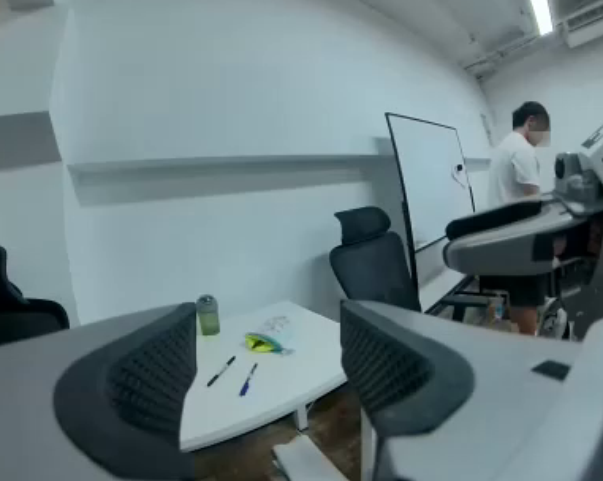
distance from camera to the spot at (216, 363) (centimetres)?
69.5 cm
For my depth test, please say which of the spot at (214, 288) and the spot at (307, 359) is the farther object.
the spot at (214, 288)
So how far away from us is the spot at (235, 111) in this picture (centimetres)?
95.1 cm
